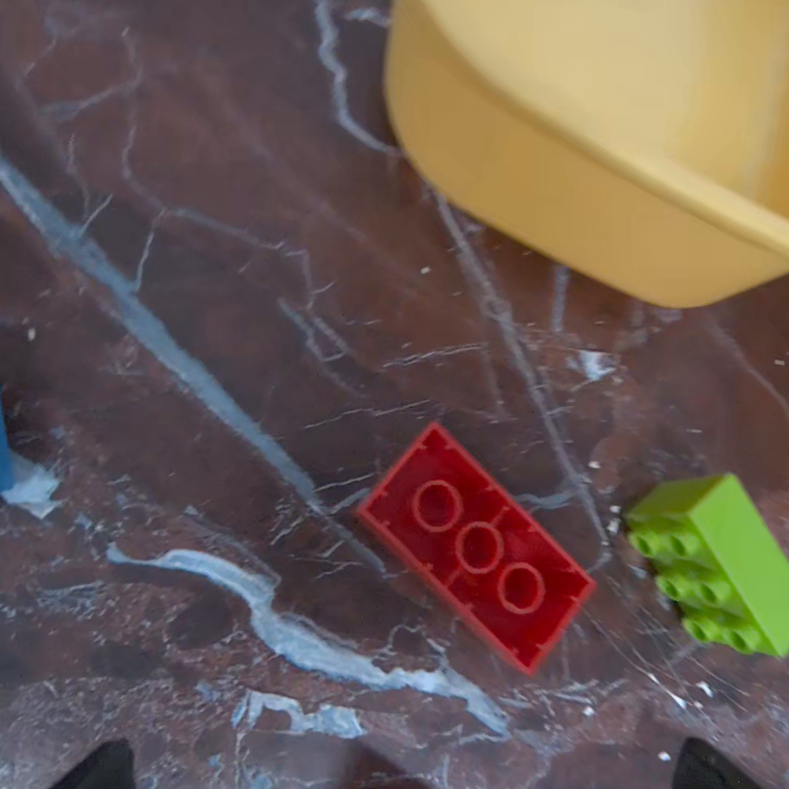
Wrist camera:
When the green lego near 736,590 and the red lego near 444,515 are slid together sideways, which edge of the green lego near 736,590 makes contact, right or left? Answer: left
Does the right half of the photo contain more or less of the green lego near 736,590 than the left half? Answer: more
